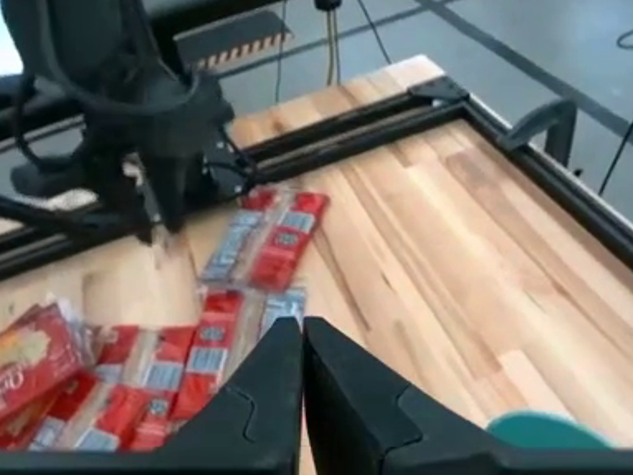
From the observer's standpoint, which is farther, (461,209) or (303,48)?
(303,48)

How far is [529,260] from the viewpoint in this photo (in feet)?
1.793

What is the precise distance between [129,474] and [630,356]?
512 mm

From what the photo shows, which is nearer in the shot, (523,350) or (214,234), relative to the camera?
(523,350)

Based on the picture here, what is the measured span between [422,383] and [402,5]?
2.936m

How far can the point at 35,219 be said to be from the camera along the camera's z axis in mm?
601

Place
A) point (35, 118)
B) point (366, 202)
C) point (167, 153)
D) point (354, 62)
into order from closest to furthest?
point (167, 153), point (366, 202), point (35, 118), point (354, 62)

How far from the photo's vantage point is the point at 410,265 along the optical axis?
564 mm

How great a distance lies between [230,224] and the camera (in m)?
0.639

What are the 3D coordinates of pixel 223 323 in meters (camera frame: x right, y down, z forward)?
(-0.094, 0.086, 0.525)

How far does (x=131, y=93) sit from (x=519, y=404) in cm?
38.6

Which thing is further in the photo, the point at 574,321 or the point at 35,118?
the point at 35,118

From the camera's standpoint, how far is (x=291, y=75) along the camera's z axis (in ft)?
8.547

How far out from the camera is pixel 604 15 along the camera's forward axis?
2589 mm

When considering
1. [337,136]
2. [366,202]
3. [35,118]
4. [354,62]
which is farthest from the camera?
[354,62]

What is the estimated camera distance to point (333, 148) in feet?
2.311

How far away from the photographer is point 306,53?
274.9 cm

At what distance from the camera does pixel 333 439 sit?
7.9cm

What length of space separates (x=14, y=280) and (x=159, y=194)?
321mm

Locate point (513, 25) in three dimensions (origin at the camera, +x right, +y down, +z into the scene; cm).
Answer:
(92.0, -100.3, 265.5)

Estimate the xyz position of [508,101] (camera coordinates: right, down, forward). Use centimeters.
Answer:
(75.3, -54.0, 222.9)

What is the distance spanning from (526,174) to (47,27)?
0.517 meters

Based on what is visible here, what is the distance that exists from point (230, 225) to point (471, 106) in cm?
34.9
